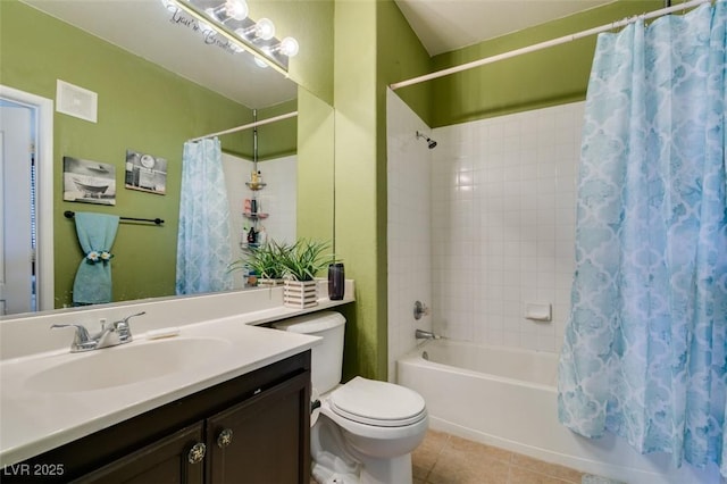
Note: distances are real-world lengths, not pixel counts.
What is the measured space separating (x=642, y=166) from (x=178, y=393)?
6.06 feet

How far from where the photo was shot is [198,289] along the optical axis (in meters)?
1.38

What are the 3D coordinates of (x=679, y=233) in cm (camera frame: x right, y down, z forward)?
(129, -3, 138)

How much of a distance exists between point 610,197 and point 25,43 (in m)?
2.17

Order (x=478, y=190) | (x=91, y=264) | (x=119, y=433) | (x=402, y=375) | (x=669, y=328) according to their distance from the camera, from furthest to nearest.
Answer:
1. (x=478, y=190)
2. (x=402, y=375)
3. (x=669, y=328)
4. (x=91, y=264)
5. (x=119, y=433)

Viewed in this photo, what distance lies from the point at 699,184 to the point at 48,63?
2.34m

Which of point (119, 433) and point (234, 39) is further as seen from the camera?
point (234, 39)

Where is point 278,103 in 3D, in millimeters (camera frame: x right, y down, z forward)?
(-447, -730, 1787)

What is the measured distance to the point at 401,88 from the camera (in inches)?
86.3

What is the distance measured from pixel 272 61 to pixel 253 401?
1555mm

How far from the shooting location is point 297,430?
106 cm

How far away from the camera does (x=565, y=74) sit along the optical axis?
223cm

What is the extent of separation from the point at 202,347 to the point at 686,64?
87.0 inches

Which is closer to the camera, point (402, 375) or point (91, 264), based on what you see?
point (91, 264)

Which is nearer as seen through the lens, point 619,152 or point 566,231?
point 619,152

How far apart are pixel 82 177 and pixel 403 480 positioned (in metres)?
1.64

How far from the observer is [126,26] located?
3.87ft

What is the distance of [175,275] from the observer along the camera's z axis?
1309mm

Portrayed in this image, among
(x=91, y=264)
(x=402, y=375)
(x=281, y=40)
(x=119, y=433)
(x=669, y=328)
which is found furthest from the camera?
(x=402, y=375)

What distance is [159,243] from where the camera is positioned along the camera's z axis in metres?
1.26

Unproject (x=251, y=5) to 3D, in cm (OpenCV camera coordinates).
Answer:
(-52, -111, 158)

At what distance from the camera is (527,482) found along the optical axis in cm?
157

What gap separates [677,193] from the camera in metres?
1.40
